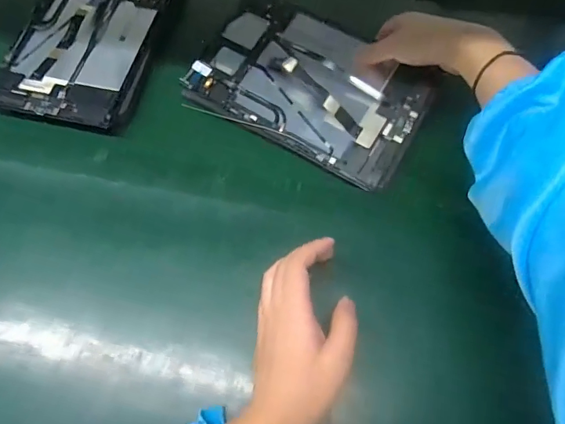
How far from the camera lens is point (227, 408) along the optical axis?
1.161 feet

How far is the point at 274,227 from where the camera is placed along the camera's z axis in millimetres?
412

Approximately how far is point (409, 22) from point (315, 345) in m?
0.311

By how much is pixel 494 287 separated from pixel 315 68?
0.902 ft

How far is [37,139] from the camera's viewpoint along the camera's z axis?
424 millimetres

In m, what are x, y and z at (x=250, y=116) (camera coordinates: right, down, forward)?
(-0.035, -0.102, 0.454)

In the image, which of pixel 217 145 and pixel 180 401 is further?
pixel 217 145

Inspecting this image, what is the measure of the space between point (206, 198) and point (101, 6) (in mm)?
289

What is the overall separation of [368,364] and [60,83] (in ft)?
1.381

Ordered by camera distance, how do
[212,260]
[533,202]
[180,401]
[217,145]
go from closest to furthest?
[533,202], [180,401], [212,260], [217,145]

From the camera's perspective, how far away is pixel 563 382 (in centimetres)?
25.8

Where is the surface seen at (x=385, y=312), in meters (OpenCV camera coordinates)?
(0.090, 0.088, 0.394)

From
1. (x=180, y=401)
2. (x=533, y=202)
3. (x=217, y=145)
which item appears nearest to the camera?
(x=533, y=202)

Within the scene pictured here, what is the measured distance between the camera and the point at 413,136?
0.436 m

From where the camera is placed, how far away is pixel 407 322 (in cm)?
38.4

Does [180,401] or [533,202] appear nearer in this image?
[533,202]

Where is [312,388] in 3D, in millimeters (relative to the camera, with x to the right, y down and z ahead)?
(19, 120, 307)

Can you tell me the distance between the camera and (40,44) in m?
0.473

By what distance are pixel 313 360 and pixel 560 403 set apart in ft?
0.478

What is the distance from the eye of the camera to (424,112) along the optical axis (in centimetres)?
43.8

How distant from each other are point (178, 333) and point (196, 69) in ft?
0.916

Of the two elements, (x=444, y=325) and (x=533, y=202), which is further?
(x=444, y=325)

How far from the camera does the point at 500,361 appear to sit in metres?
0.325
